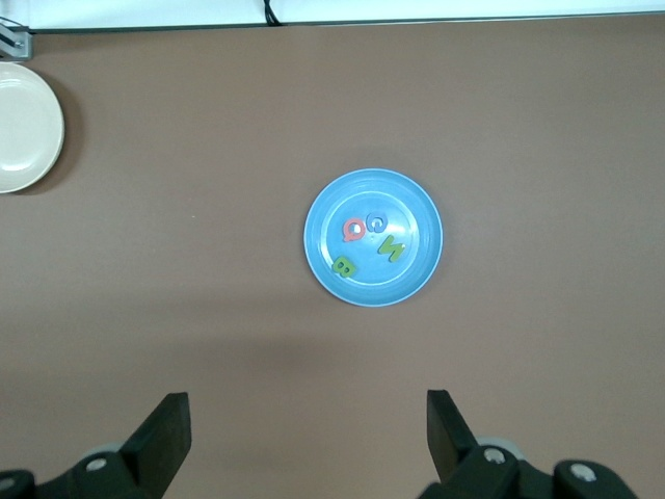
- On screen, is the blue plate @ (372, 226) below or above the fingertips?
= above
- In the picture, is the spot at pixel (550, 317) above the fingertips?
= yes
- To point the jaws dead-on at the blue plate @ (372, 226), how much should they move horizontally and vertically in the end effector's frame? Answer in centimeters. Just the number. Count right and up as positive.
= [7.0, 4.6]
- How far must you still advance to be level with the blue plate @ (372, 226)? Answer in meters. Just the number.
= 0.436
